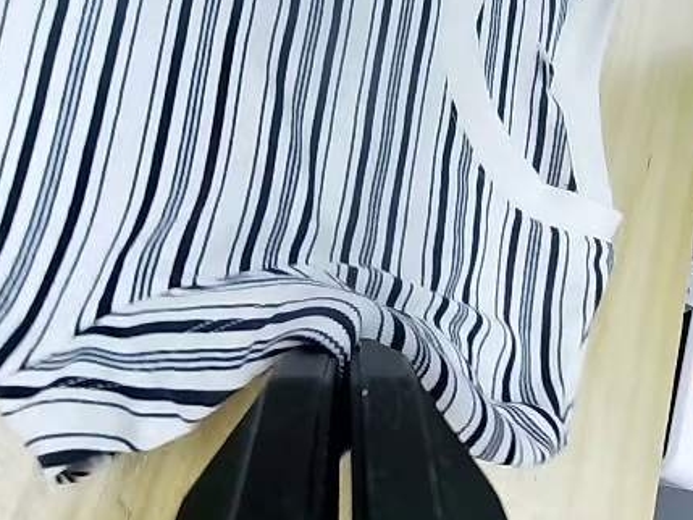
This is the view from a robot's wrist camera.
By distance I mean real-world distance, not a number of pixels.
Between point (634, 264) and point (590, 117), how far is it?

7.1 centimeters

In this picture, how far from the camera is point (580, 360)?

20.2 centimeters

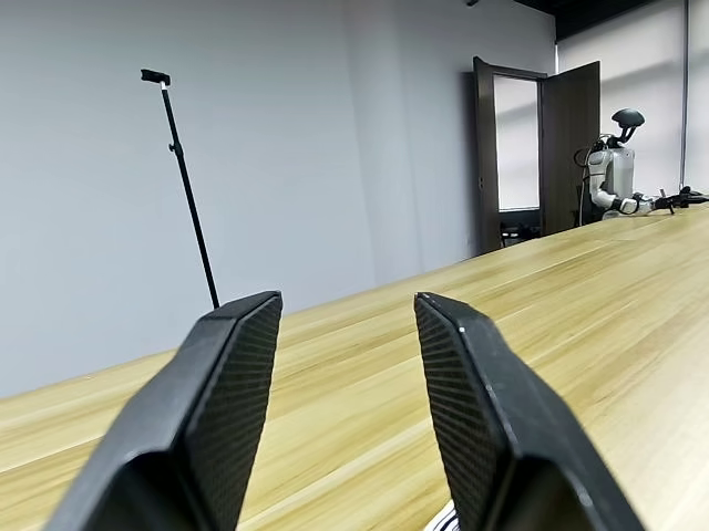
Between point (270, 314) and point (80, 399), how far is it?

70.9 centimeters

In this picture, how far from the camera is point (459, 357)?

6.5 centimeters

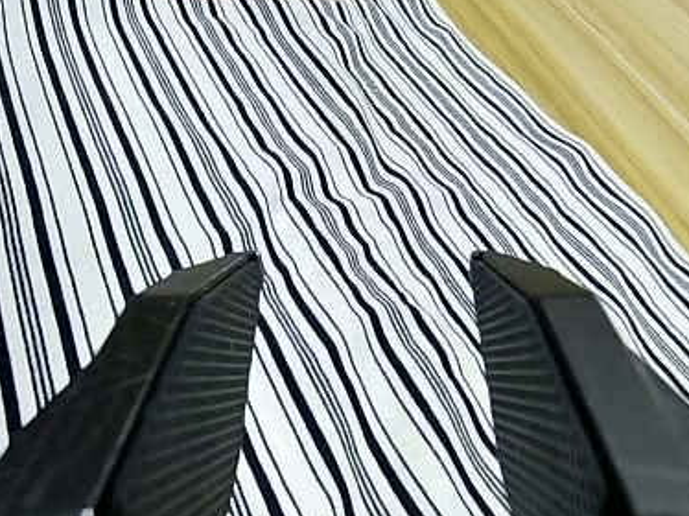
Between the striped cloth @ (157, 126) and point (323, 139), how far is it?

7.5 centimeters

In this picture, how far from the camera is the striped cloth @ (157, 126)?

25.0 centimeters

